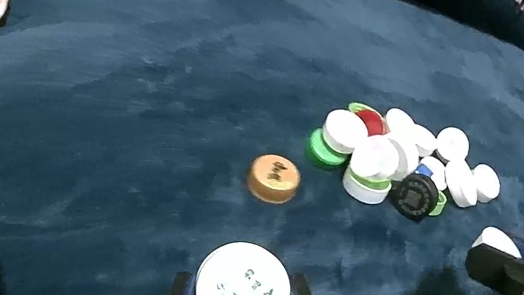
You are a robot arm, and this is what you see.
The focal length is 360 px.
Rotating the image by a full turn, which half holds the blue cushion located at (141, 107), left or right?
left
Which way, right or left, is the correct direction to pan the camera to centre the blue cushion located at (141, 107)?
left
